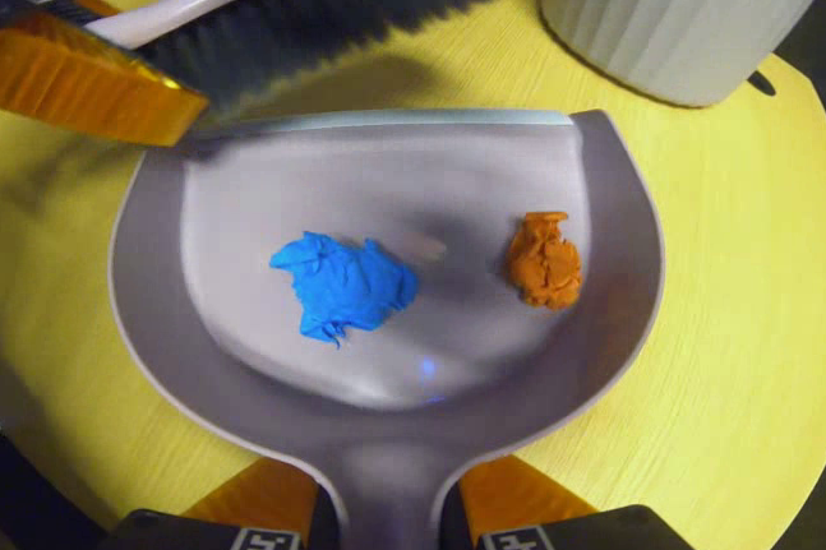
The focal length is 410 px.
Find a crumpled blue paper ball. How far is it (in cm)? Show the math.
Location: (342, 283)
Edge pixels: (297, 301), (392, 257)
Span in pixels = sqrt((392 - 297)**2 + (301 - 257)**2) = 105 px
True span ~ 4.4 cm
Depth = focal length * true span / span in pixels = 410 * 4.4 / 105 = 17.2 cm
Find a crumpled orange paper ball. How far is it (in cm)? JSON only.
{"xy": [545, 260], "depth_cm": 15.5}
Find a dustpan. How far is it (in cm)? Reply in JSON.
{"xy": [383, 204], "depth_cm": 17.3}
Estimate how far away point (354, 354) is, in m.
0.158
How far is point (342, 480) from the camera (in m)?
0.103
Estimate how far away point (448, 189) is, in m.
0.172
